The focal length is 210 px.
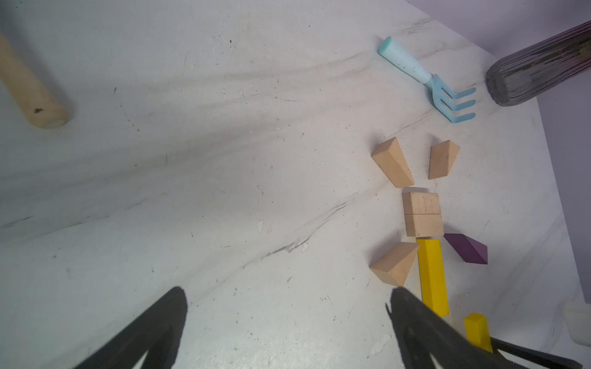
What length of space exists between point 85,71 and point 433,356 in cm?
29.5

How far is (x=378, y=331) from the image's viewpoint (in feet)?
0.812

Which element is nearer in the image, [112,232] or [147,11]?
[112,232]

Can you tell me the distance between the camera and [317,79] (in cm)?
28.4

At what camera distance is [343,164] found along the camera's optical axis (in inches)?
10.80

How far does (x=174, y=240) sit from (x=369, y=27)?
40.8 centimetres

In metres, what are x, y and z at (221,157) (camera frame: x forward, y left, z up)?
(0.215, 0.072, 0.023)

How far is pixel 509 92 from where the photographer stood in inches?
18.37

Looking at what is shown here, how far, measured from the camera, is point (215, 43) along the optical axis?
0.237 meters

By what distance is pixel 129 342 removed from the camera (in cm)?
6.4

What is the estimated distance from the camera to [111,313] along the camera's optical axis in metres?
0.161

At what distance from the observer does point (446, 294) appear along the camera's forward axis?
28.3 centimetres

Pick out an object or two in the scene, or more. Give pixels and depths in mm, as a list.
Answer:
- tan square hub (422, 214): 294 mm

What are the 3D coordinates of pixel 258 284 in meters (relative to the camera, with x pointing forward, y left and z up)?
(0.206, 0.032, -0.096)

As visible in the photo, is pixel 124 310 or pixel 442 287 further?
pixel 442 287

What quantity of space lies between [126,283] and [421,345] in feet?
0.670

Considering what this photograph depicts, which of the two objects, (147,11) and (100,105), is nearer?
(100,105)

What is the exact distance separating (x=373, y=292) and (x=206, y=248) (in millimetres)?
202
